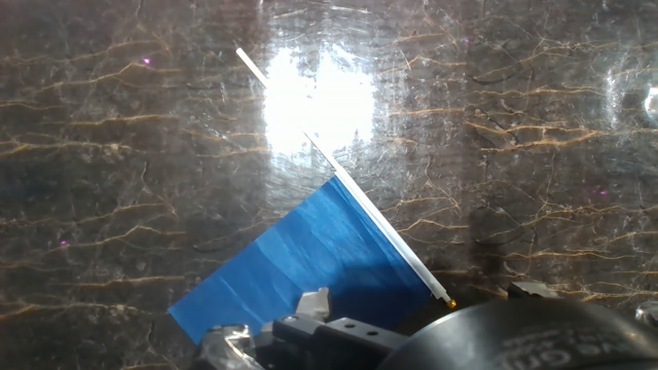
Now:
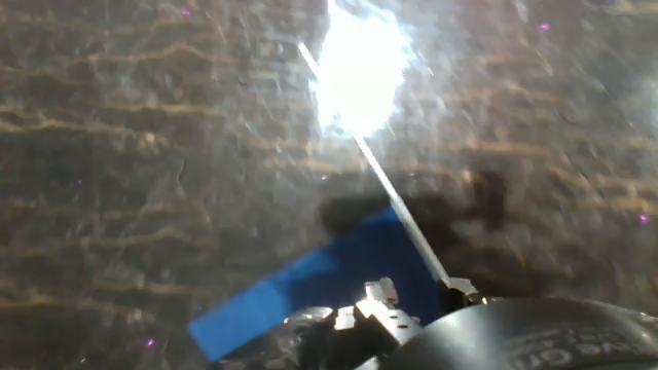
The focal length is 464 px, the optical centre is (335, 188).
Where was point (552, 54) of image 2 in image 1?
out of view
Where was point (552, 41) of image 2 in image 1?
out of view
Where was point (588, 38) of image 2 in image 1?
out of view
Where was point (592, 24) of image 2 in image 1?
out of view
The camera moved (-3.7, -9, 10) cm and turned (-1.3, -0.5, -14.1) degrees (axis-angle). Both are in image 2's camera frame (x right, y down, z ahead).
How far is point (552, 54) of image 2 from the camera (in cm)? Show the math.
In image 1: out of view, so can't triangulate
Depth by eye ≈ 31.5 cm
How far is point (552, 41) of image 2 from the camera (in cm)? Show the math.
In image 1: out of view, so can't triangulate
Depth by eye ≈ 31.5 cm
